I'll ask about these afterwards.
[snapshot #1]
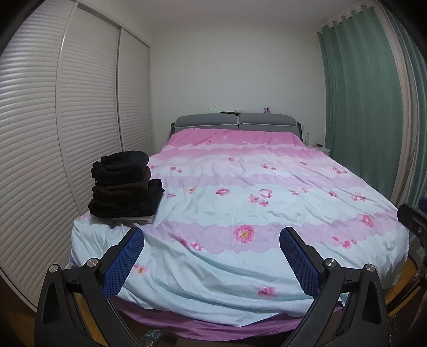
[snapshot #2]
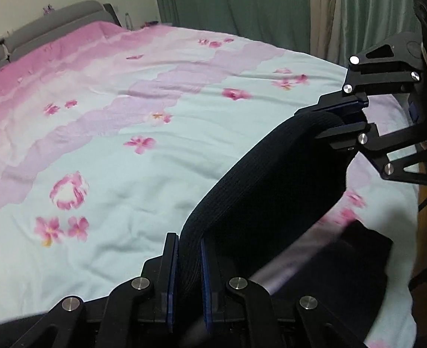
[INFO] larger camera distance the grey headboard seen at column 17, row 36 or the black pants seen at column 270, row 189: The grey headboard
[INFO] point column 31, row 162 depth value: 0.354 m
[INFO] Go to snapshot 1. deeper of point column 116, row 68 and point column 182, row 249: Point column 116, row 68
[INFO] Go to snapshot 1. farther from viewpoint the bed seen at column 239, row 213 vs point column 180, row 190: Point column 180, row 190
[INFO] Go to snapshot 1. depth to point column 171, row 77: 2.233 m
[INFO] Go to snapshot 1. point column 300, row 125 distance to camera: 2.162 m
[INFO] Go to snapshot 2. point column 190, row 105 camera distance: 0.463 m
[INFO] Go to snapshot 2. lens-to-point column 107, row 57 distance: 0.731 m
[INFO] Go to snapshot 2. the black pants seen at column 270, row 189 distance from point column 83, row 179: 0.286 m
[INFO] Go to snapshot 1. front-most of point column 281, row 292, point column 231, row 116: Point column 281, row 292
